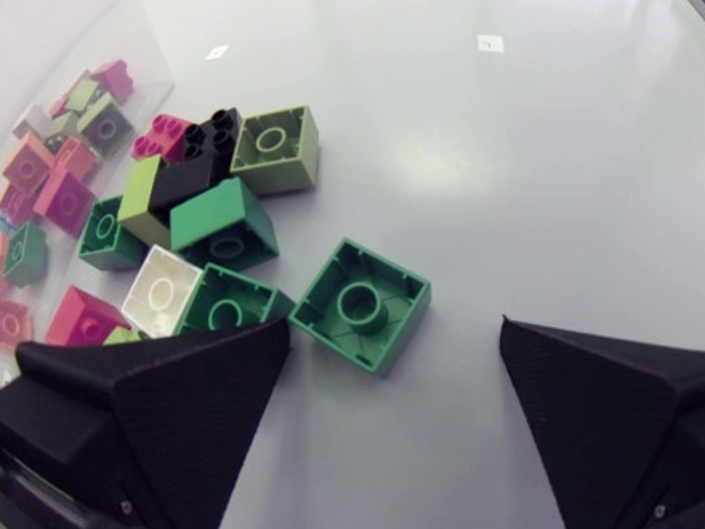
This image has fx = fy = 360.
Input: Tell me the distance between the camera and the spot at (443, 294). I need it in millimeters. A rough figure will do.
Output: Approx. 125 millimeters.
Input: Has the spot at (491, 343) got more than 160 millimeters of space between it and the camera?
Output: No.
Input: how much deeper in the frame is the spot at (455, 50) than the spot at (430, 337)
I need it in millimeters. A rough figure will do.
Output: Approx. 54 millimeters.
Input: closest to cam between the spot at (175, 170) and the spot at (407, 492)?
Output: The spot at (407, 492).
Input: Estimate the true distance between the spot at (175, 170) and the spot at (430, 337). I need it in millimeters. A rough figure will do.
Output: Approx. 120 millimeters.
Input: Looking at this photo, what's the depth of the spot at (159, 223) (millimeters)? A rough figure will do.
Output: Approx. 139 millimeters.
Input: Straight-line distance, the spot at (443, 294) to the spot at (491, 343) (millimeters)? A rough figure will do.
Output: Approx. 25 millimeters.
